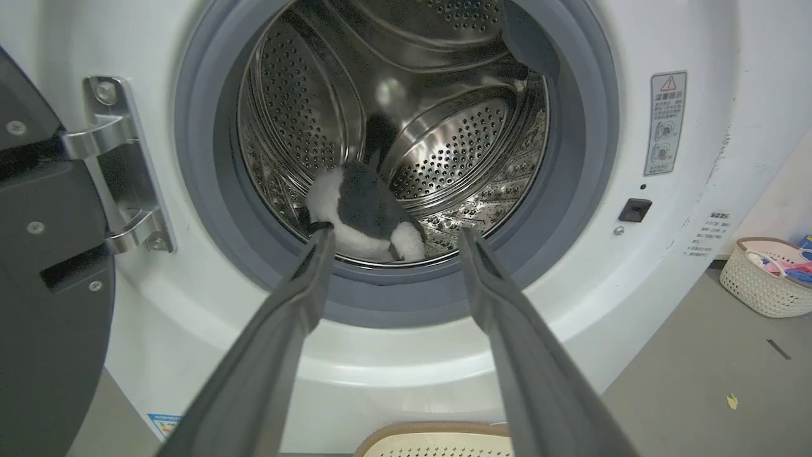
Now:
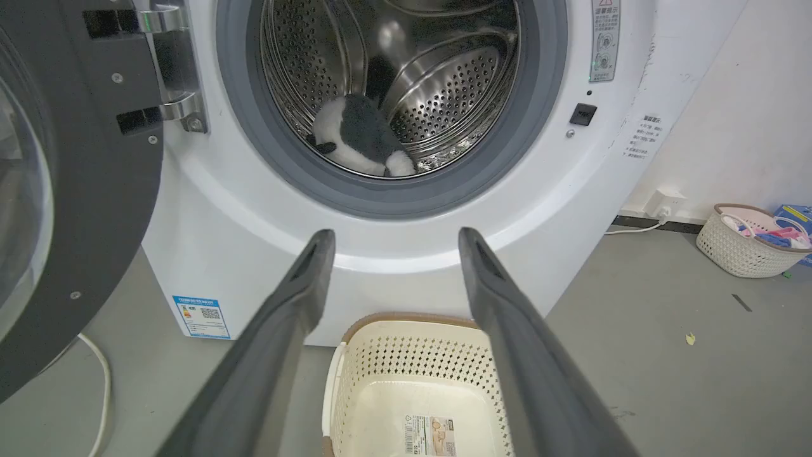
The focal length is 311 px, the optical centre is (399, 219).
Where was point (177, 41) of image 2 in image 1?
[126, 154]
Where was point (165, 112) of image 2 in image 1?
[114, 245]
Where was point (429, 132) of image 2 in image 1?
[434, 187]
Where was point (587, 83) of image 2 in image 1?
[641, 177]
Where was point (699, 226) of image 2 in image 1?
[722, 261]
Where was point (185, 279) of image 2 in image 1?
[160, 397]
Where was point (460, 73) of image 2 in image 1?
[466, 126]
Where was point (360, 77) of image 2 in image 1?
[357, 136]
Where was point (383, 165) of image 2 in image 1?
[387, 241]
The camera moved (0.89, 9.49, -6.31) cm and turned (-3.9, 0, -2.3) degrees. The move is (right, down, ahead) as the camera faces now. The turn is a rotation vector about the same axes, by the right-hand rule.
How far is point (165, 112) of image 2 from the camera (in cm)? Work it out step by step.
Same point in image 1: (114, 245)
Lens distortion: small
Corrected for the turn = (114, 245) rotated by (3.9, 0, 2.3) degrees = (114, 212)
Disparity in y = 212 - 112 = 100 px
Pixels from centre = 212 - 219 = -7 px
Depth = (focal length × move down - pixels from centre × move ahead) / disparity = (311 × 9.49 - (-7) × (-6.31)) / 100 = (2951.39 - 44.17) / 100 = 2907.22 / 100 = 29.1 cm
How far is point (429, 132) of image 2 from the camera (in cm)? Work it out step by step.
Same point in image 1: (434, 187)
Lens distortion: small
Corrected for the turn = (434, 187) rotated by (3.9, 0, 2.3) degrees = (436, 167)
Disparity in y = 167 - 132 = 35 px
Pixels from centre = 167 - 219 = -52 px
Depth = (focal length × move down - pixels from centre × move ahead) / disparity = (311 × 9.49 - (-52) × (-6.31)) / 35 = (2951.39 - 328.12) / 35 = 2623.27 / 35 = 75.0 cm
